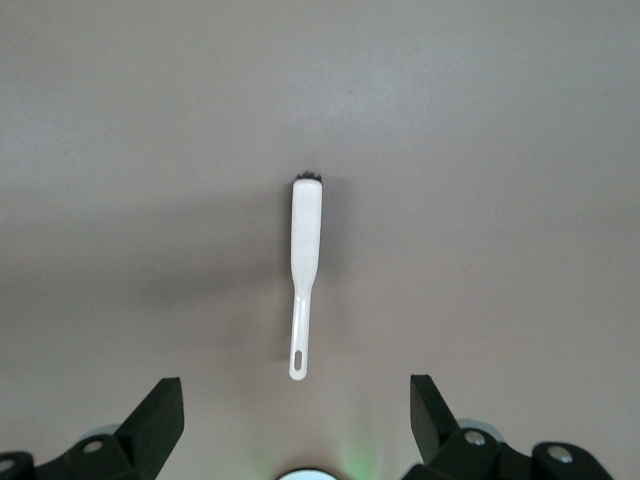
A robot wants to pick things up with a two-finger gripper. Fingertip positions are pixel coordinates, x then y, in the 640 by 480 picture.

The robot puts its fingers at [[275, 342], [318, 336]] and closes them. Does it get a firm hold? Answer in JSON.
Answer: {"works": false, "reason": "off_balance"}

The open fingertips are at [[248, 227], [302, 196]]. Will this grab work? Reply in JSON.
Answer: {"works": false, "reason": "finger_hits_object"}

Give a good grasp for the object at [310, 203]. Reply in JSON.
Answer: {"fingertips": [[285, 271], [322, 272]]}

